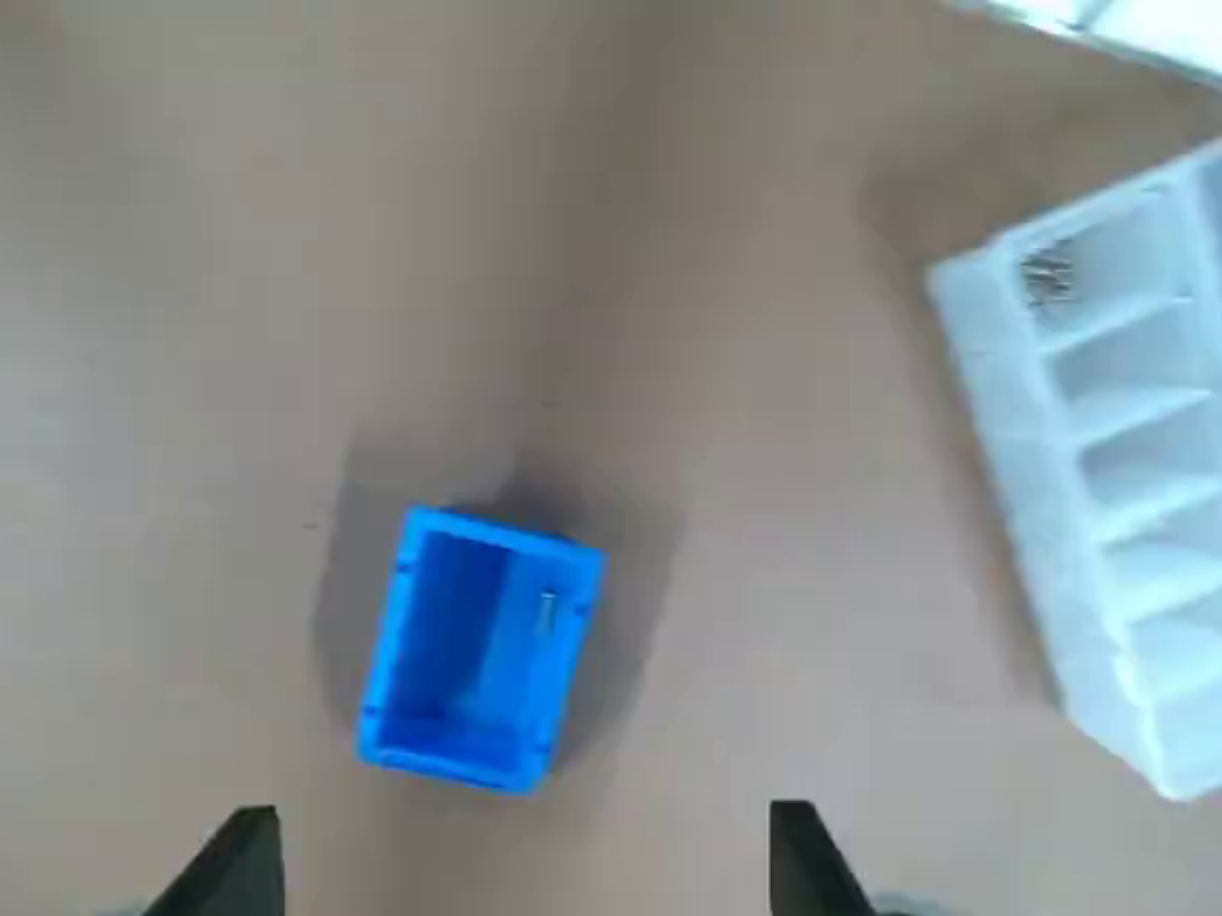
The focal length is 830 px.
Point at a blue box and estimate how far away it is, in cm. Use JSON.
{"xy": [476, 653], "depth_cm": 55.3}
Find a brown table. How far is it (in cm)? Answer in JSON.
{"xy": [148, 322], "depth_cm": 51.3}
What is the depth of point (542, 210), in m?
0.514
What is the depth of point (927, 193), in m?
0.524
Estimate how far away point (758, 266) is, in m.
0.526
